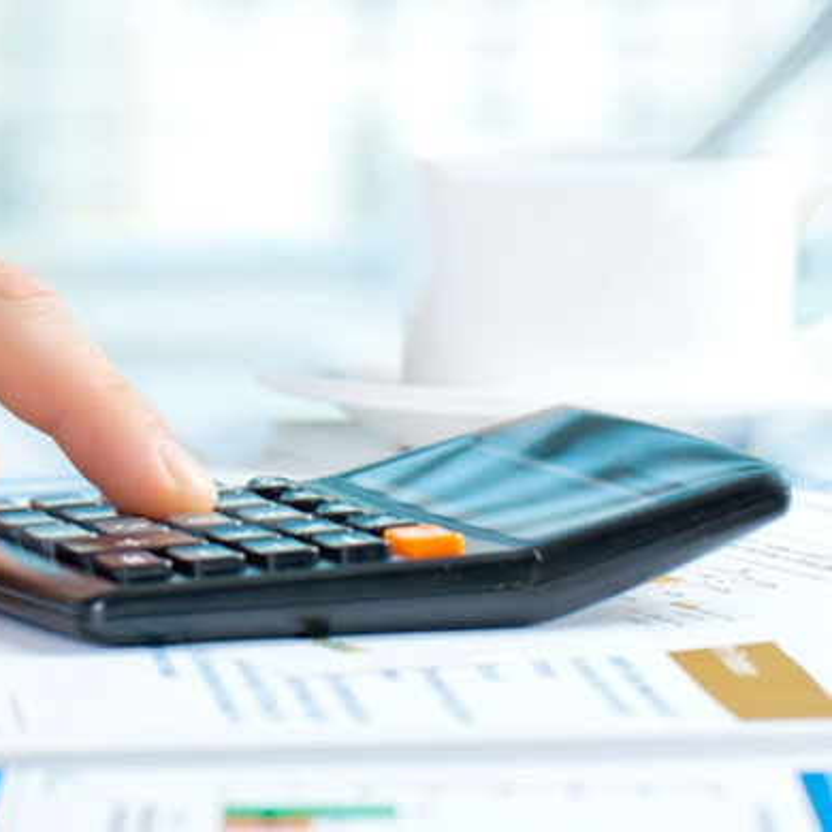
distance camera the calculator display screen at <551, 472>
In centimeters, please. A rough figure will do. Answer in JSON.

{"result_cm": 57}

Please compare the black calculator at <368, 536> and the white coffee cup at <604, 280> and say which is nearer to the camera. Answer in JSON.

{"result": "black calculator"}

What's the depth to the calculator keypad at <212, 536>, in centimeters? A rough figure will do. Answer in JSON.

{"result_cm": 54}

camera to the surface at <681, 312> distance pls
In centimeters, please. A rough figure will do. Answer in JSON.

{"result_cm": 70}

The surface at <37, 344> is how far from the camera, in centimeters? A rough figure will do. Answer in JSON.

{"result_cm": 58}

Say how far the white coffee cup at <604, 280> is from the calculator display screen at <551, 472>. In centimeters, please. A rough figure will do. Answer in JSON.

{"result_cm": 14}

